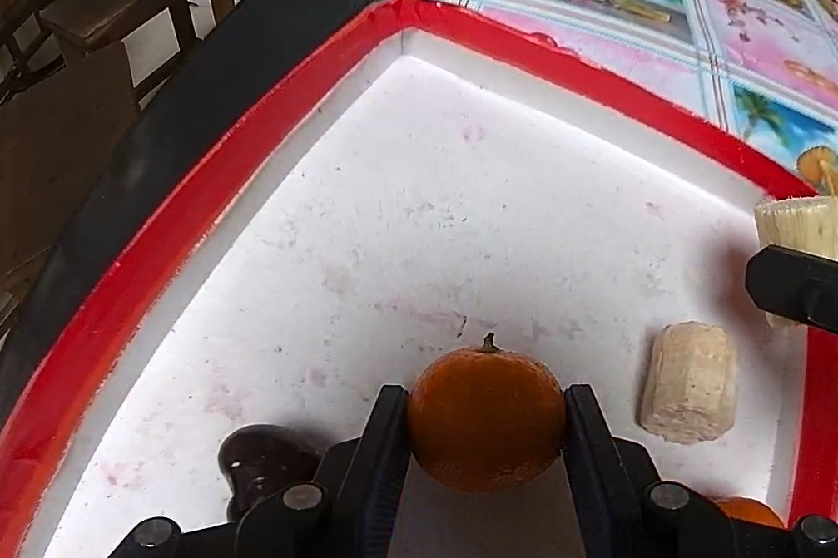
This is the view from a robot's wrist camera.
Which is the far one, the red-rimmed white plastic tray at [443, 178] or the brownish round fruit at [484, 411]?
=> The red-rimmed white plastic tray.
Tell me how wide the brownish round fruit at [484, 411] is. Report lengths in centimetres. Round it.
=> 4 centimetres.
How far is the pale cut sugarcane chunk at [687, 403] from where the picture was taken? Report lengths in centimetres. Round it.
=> 13 centimetres.
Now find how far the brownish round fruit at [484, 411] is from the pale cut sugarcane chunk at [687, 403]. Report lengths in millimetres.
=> 59 millimetres.
